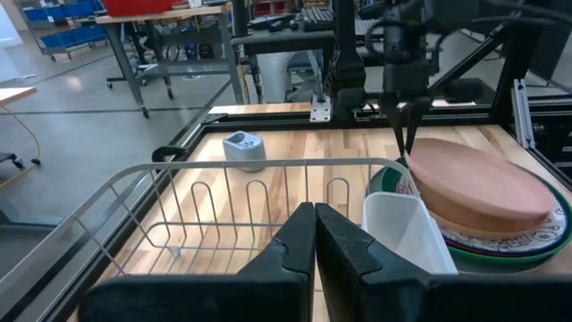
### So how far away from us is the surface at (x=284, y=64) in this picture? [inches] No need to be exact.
Somewhere near 113in.

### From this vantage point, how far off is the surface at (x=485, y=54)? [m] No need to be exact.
It's 0.60m away.

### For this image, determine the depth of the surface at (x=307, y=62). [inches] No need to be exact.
It's about 116in away.

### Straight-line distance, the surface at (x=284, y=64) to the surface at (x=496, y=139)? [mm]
My estimate is 2492mm.

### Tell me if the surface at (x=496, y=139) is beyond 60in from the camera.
No

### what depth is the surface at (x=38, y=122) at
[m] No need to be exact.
3.11m.

